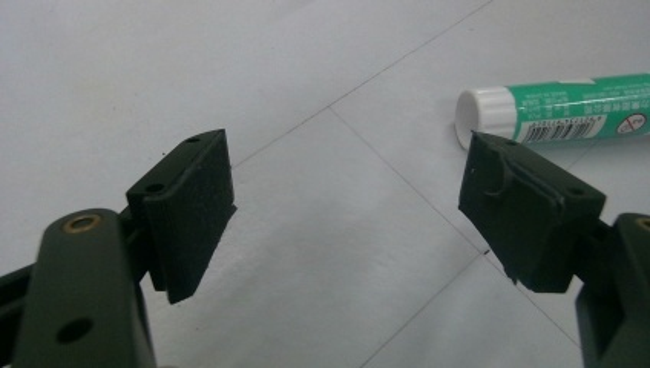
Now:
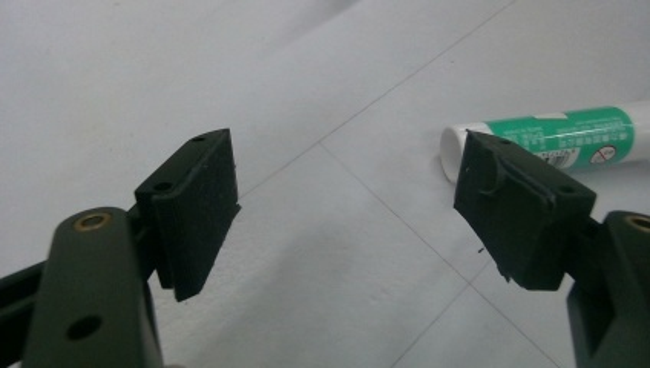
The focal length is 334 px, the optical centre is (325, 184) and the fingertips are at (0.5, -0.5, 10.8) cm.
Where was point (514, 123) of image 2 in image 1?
[537, 87]
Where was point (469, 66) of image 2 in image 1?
[490, 34]
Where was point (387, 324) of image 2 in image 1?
[393, 290]
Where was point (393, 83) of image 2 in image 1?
[408, 49]
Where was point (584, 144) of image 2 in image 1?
[612, 111]
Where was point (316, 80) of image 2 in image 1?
[327, 45]
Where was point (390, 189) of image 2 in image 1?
[401, 155]
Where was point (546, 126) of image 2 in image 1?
[571, 91]
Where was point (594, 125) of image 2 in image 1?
[624, 91]
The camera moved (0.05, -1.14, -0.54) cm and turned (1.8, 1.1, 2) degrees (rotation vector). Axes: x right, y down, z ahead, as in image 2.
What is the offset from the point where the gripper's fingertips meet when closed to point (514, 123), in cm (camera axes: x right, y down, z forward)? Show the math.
Same point in image 1: (537, 87)
Lens distortion: small
Corrected for the turn = (537, 87) rotated by (-1.8, -1.1, -2) degrees = (523, 92)
Shift in y = 92 - 123 = -31 px
Pixels from centre = 92 - 184 = -92 px
Depth = (focal length × move down - pixels from centre × move ahead) / shift = (334 × (-1.14) - (-92) × (-0.54)) / (-31) = (-380.76 - 49.68) / (-31) = -430.44 / (-31) = 13.9 cm
Right of the camera = (x - centre x) × depth / focal length = (514 - 325) × 13.9 / 334 = 7.9 cm
Down from the camera = (y - centre y) × depth / focal length = (123 - 184) × 13.9 / 334 = -2.5 cm
Offset = (right, down, depth) - fingertips = (7.9, -2.5, 13.9) - (0.5, -0.5, 10.8) = (7.4, -2.0, 3.1) cm
Would closing now pinch that exact spot? no
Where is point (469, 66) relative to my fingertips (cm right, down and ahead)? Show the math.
Same point in image 1: (490, 34)
Lens distortion: small
Corrected for the turn = (490, 34) rotated by (-1.8, -1.1, -2) degrees = (475, 42)
Shift in y = 42 - 66 = -24 px
Pixels from centre = 42 - 184 = -142 px
Depth = (focal length × move down - pixels from centre × move ahead) / shift = (334 × (-1.14) - (-142) × (-0.54)) / (-24) = (-380.76 - 76.68) / (-24) = -457.44 / (-24) = 19.1 cm
Right of the camera = (x - centre x) × depth / focal length = (469 - 325) × 19.1 / 334 = 8.2 cm
Down from the camera = (y - centre y) × depth / focal length = (66 - 184) × 19.1 / 334 = -6.7 cm
Offset = (right, down, depth) - fingertips = (8.2, -6.7, 19.1) - (0.5, -0.5, 10.8) = (7.7, -6.2, 8.3) cm
Would closing now pinch that exact spot? no
